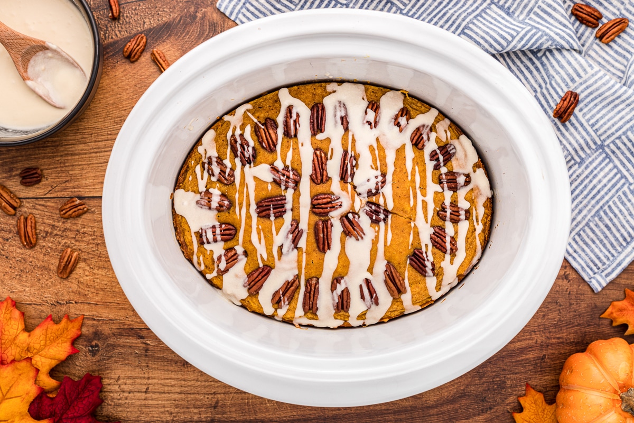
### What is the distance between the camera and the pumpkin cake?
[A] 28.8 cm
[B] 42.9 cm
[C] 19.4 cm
B

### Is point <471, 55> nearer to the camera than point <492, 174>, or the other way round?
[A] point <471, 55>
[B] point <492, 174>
A

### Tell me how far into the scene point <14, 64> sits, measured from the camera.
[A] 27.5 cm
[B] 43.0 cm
B

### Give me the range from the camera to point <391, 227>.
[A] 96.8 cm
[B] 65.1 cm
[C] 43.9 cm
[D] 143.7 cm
C

